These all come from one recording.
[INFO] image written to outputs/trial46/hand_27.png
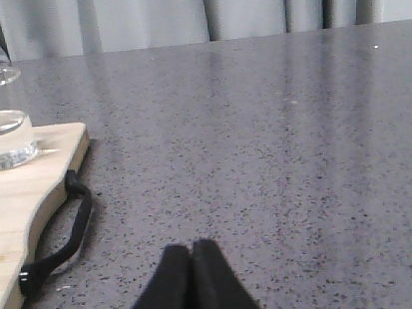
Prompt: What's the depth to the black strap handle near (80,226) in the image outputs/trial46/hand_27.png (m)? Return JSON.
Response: {"estimate_m": 0.275}

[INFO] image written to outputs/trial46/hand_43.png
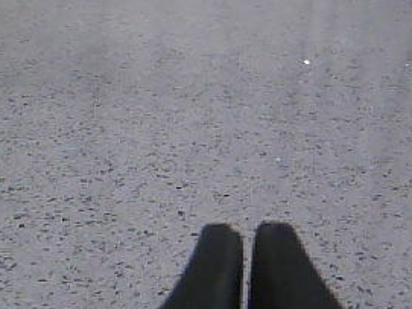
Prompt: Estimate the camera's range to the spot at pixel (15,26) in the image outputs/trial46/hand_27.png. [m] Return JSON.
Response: {"estimate_m": 0.686}

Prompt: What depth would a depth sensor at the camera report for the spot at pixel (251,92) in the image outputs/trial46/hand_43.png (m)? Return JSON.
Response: {"estimate_m": 0.457}

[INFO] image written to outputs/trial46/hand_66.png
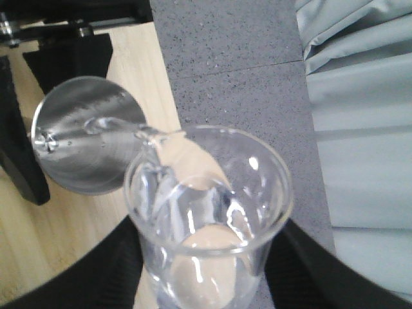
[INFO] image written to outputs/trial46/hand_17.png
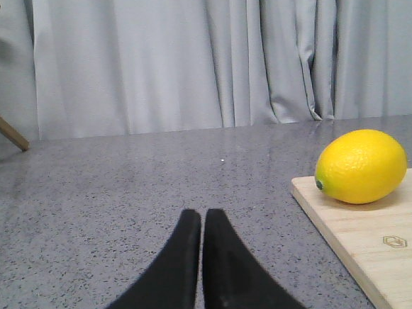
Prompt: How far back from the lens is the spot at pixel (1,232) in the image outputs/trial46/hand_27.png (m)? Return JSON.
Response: {"estimate_m": 0.265}

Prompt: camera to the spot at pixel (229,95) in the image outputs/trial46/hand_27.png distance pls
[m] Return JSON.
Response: {"estimate_m": 0.490}

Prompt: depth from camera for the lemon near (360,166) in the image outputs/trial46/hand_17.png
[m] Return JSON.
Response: {"estimate_m": 0.302}

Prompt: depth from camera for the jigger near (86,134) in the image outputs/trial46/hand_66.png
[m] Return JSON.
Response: {"estimate_m": 0.127}

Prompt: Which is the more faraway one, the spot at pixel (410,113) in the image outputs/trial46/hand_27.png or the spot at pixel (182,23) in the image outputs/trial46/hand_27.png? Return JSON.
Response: {"estimate": "spot at pixel (182,23) in the image outputs/trial46/hand_27.png"}

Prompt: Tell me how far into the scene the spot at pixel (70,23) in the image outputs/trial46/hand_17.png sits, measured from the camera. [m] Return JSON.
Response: {"estimate_m": 0.633}

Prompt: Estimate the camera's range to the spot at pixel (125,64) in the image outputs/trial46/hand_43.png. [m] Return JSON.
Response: {"estimate_m": 0.494}

